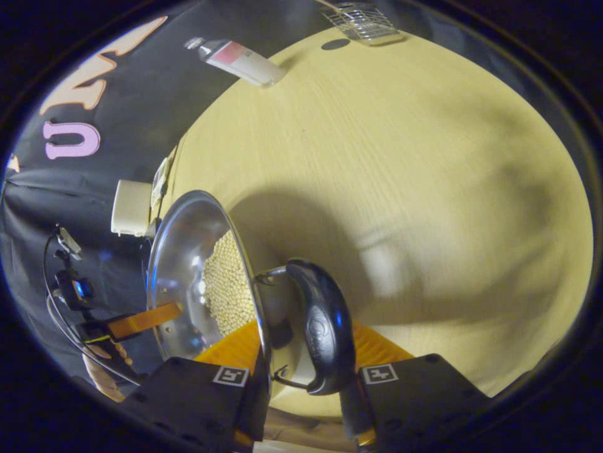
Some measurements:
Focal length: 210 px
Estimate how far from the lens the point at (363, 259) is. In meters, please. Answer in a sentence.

Relative to the camera, the point at (363, 259) sits at a depth of 0.160m.

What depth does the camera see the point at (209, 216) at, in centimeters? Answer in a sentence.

The camera sees the point at (209, 216) at a depth of 23.0cm.

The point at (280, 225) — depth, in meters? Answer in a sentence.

The range from the camera to the point at (280, 225) is 0.218m.

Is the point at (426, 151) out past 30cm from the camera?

no

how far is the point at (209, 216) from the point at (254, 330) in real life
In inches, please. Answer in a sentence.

The Euclidean distance from the point at (254, 330) to the point at (209, 216) measures 6.7in.

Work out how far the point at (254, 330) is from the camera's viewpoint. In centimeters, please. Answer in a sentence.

The distance from the camera to the point at (254, 330) is 11.0cm.

